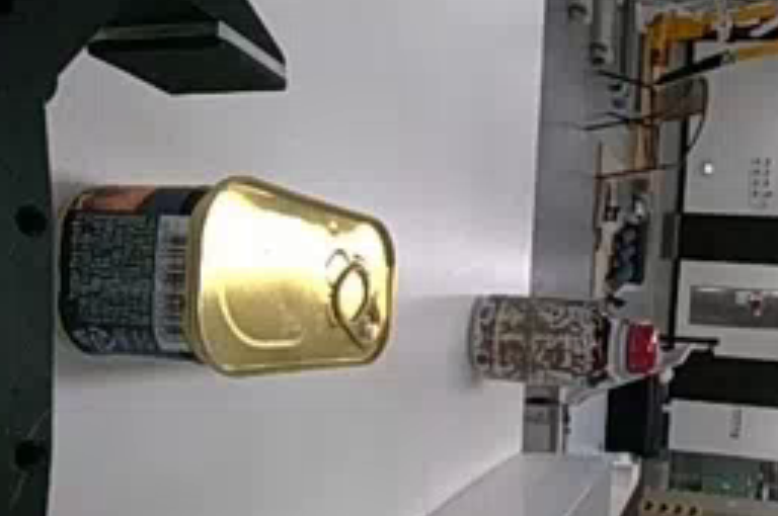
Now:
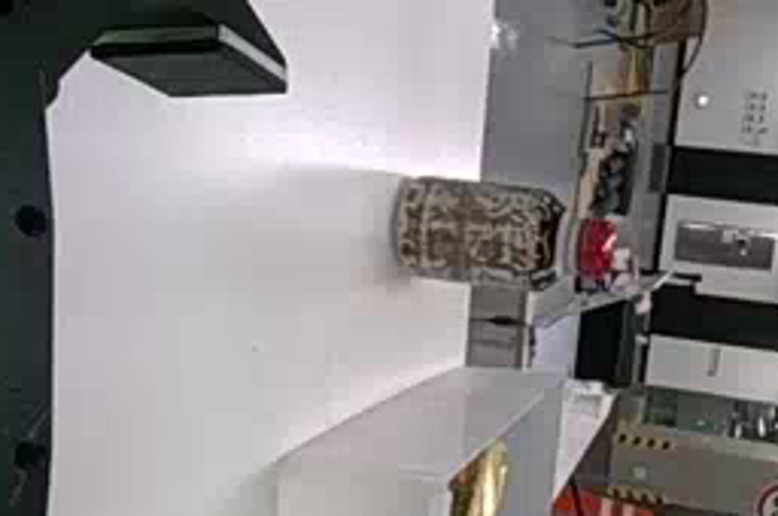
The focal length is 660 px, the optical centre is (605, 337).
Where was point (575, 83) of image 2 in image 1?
[587, 163]
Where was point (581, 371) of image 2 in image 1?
[612, 444]
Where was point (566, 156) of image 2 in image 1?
[581, 232]
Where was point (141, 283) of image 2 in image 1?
[312, 413]
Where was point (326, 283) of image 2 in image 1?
[424, 394]
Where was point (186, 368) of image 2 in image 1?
[337, 475]
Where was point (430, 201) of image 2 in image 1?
[500, 317]
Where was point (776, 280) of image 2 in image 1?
out of view
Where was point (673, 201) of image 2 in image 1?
[685, 267]
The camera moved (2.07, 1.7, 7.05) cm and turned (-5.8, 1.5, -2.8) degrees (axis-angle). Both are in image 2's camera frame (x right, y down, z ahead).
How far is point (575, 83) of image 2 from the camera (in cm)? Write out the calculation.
In image 1: (587, 163)
Lens distortion: small
With the camera's turn undone = (587, 163) rotated by (5.8, -1.5, 2.8) degrees = (579, 88)
Disparity in y = 88 - 83 = 5 px, too small to triangulate
Depth by eye ≈ 420.3 cm
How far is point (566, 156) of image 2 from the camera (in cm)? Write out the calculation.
In image 1: (581, 232)
Lens distortion: small
With the camera's turn undone = (581, 232) rotated by (5.8, -1.5, 2.8) degrees = (570, 160)
Disparity in x = 570 - 566 = 4 px, too small to triangulate
Depth by eye ≈ 421.0 cm
